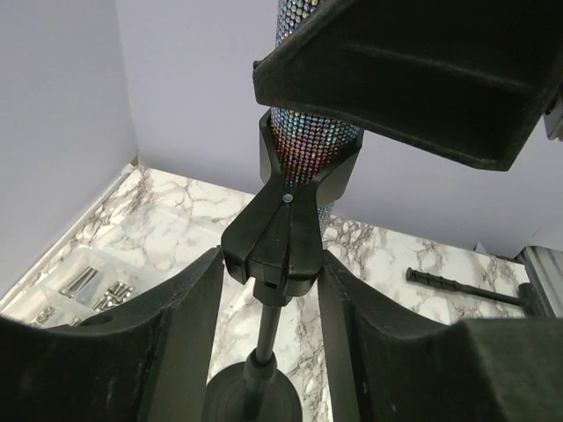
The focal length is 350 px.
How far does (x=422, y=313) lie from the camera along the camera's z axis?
1.600 ft

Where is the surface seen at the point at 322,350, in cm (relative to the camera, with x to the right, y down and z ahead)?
(4.8, 16.7, 42.5)

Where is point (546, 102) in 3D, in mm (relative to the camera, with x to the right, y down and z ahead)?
(60, -26, 78)

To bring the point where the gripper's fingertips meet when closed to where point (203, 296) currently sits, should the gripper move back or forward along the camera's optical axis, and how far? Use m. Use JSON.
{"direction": "back", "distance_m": 0.035}

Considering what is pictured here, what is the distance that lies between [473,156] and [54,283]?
0.475 meters

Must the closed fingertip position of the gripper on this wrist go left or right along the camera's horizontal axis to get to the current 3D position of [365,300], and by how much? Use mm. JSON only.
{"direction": "right", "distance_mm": 28}

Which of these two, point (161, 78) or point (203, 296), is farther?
point (161, 78)

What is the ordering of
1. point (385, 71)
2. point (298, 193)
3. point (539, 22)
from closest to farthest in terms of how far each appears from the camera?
1. point (539, 22)
2. point (385, 71)
3. point (298, 193)

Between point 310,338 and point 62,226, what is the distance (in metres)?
0.384

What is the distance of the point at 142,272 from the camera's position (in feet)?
1.509

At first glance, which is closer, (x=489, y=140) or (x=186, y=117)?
(x=489, y=140)

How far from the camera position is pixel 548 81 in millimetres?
75

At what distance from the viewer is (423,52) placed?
89 mm

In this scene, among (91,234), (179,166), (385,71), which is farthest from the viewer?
(179,166)

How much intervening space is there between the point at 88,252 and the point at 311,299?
0.306 meters

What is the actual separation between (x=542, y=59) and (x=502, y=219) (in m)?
0.619

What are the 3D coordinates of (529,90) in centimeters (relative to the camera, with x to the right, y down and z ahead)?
(5.6, -2.9, 7.8)

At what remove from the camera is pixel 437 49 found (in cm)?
8.8

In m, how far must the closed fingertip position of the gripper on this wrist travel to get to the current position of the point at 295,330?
0.317

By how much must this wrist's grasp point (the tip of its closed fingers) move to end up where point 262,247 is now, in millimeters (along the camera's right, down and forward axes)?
(-2, -7, -19)

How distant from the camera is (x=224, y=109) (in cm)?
56.6

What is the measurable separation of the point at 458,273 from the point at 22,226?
2.055 ft

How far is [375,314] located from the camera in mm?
80

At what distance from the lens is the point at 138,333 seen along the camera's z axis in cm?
6.5

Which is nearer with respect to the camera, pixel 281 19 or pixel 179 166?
pixel 281 19

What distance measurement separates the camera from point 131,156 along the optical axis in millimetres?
640

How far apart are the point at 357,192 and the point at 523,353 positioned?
1.951 feet
